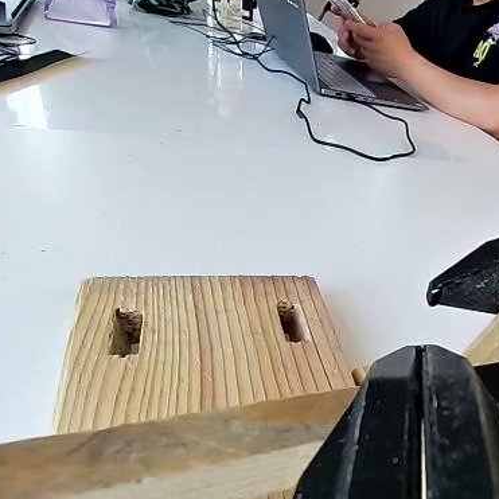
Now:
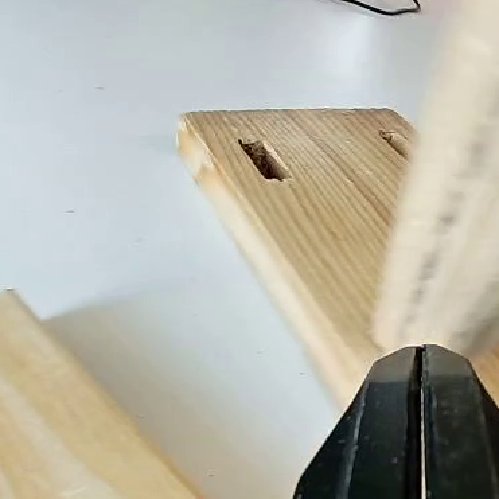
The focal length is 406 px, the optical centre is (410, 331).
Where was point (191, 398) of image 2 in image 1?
out of view
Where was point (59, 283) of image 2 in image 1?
out of view
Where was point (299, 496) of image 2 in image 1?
on the gripper
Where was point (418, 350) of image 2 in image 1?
on the gripper
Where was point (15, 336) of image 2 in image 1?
out of view
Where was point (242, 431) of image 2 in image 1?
out of view
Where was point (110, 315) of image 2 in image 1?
out of view
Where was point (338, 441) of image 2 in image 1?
on the gripper
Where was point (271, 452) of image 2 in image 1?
out of view
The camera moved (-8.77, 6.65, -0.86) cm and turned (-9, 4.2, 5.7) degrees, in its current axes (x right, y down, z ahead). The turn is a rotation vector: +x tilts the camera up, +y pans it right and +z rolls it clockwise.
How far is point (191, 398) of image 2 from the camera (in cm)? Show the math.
Match in image 1: out of view, so can't triangulate
Depth ≈ 13.9 cm
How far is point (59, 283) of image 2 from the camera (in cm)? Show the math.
Match in image 1: out of view, so can't triangulate
Depth ≈ 15.5 cm
